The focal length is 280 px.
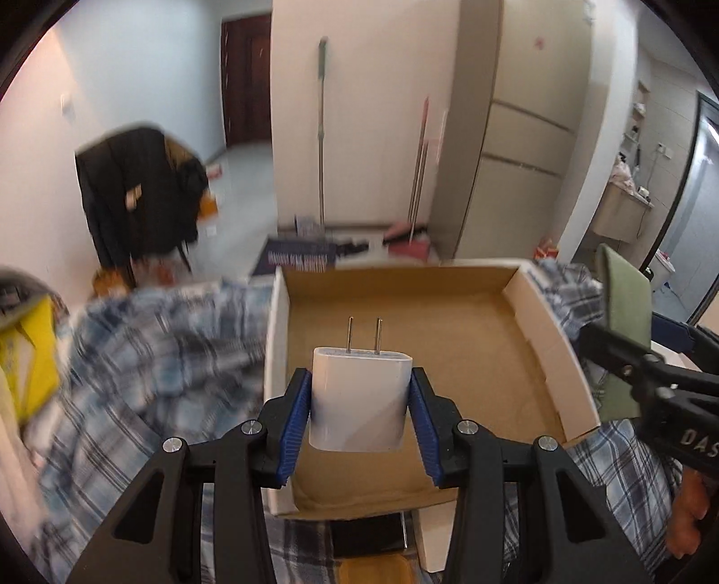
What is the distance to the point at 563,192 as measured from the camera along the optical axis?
122.7cm

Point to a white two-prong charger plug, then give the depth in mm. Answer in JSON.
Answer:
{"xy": [357, 395], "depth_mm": 102}

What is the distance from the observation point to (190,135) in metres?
2.235

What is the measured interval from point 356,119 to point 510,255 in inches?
43.02

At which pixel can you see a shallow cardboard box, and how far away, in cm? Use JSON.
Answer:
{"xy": [552, 359], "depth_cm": 20.1}

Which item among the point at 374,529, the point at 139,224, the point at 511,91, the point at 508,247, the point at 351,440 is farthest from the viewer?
the point at 508,247

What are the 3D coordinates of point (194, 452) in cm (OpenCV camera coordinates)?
(-4.8, 4.4, 6.2)

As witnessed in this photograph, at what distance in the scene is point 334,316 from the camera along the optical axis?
0.800 ft

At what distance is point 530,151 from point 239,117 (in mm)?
3795

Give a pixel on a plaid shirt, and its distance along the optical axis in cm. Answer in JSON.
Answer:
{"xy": [148, 359], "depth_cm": 18.5}

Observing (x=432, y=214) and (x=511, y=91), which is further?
(x=432, y=214)

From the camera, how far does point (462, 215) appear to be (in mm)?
1203

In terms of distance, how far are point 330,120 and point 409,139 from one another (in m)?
0.435

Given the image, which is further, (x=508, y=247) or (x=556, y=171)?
(x=508, y=247)

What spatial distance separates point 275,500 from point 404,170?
1.585 meters

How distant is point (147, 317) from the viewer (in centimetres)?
20.9

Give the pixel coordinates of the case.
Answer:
(622, 306)

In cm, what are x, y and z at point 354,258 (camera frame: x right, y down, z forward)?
(-2.6, -24.8, 149.8)

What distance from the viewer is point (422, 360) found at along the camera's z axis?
0.222 m

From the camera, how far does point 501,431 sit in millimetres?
180

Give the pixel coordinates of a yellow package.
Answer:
(27, 359)

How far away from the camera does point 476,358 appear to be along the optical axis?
226 mm
